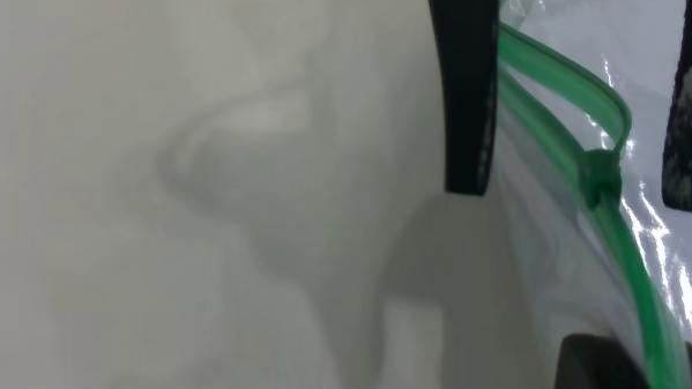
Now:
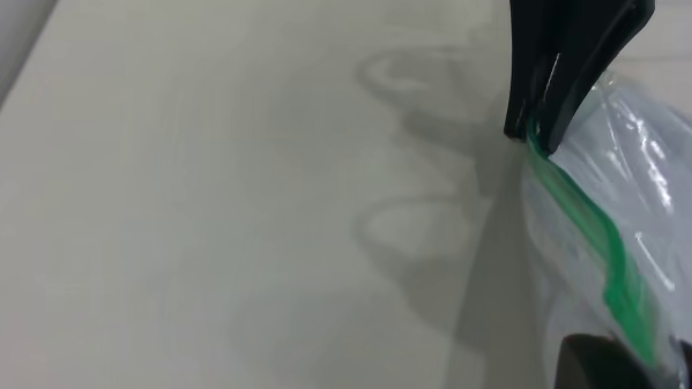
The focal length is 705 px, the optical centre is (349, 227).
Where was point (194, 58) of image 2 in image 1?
out of view
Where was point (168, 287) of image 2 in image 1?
out of view
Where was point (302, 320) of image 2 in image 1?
[40, 276]
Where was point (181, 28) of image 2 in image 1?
out of view
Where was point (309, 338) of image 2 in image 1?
[52, 299]
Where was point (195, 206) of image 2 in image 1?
out of view
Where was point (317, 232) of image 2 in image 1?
[49, 155]
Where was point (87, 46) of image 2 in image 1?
out of view
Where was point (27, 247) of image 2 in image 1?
out of view
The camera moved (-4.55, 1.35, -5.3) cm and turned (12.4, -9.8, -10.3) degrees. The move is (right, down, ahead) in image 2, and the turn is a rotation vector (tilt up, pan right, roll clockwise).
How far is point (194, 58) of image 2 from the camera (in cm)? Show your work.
Match in image 1: out of view, so can't triangulate
Depth ~ 40.5 cm
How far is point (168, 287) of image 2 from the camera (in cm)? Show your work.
Match in image 1: out of view, so can't triangulate
Depth ~ 29.7 cm
